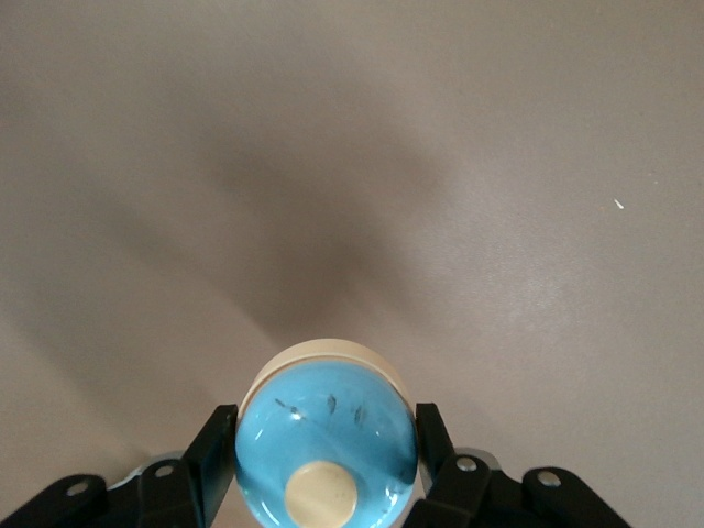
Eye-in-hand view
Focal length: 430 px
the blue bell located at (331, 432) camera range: 11.8 cm
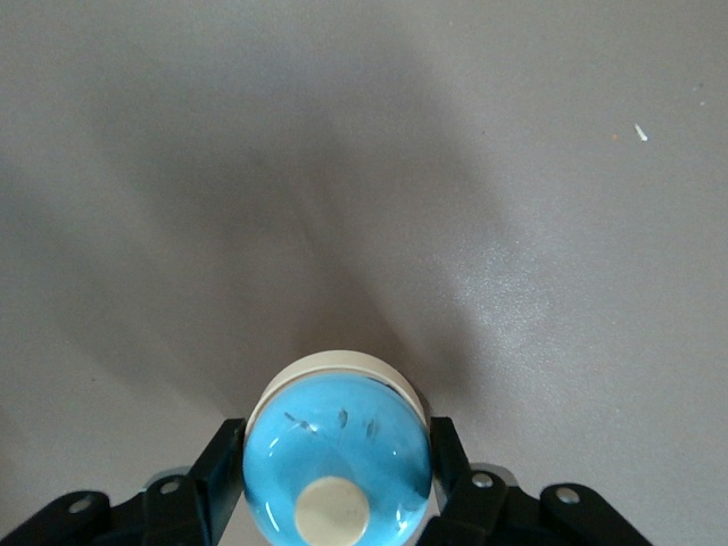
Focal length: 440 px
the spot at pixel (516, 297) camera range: 15.5 cm
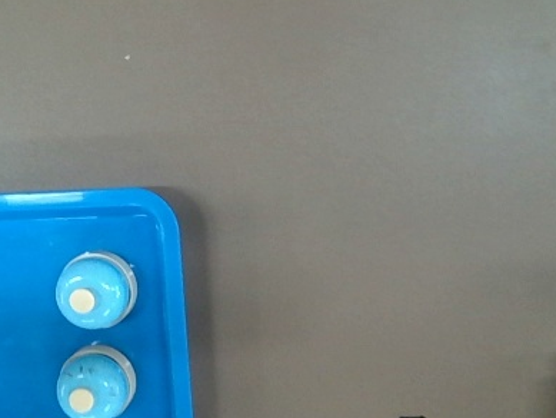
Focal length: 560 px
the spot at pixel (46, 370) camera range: 47.9 cm
